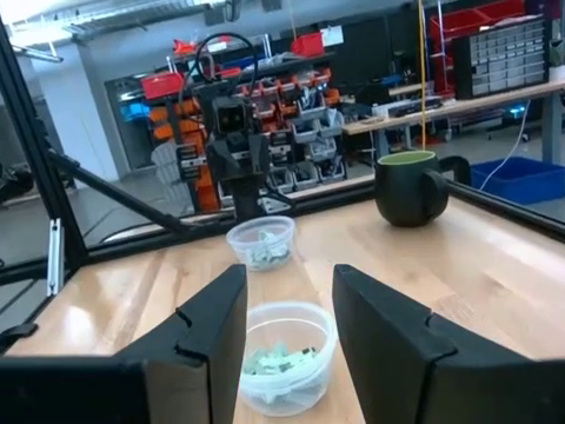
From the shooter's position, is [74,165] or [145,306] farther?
[74,165]

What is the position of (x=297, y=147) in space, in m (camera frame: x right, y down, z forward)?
(0.089, -0.409, 2.460)

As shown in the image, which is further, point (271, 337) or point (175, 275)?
point (175, 275)

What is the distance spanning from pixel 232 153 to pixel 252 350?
0.32 meters

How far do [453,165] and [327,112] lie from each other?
162.2 cm

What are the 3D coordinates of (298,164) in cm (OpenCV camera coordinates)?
(9.7, -30.5, 247.1)

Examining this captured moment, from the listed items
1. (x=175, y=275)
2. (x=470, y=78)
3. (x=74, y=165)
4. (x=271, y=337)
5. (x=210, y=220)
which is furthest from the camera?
(x=470, y=78)

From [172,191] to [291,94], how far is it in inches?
44.92

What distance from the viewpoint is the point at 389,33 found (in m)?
4.67

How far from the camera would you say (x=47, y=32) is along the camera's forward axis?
4.33m

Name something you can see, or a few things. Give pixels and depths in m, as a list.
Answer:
- dark green handled mug [413,187]: 0.577 m

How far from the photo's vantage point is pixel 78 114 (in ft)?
16.06

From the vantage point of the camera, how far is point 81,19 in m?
4.34

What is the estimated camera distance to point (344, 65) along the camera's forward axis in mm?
4630

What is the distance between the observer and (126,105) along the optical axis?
4.98 meters

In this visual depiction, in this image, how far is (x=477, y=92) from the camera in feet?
8.28

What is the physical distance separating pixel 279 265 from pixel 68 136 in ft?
17.58

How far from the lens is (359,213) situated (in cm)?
72.0
